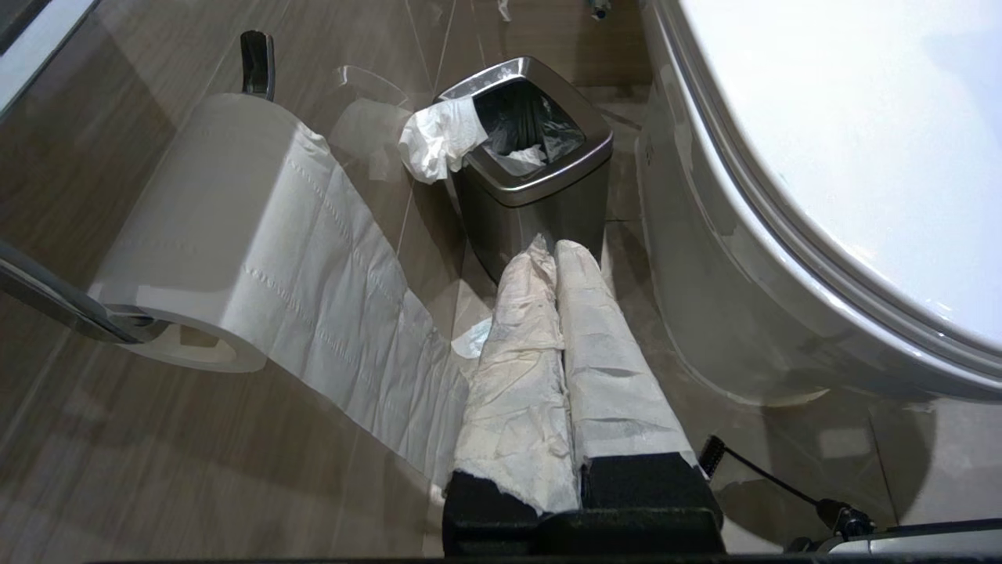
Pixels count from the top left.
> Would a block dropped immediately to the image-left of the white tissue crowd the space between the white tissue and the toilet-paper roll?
Yes.
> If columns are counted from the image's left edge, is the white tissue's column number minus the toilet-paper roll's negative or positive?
Positive.
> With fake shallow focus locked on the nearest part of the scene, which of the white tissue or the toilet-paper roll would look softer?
The white tissue.
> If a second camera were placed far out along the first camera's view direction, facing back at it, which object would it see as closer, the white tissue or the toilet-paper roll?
The white tissue.
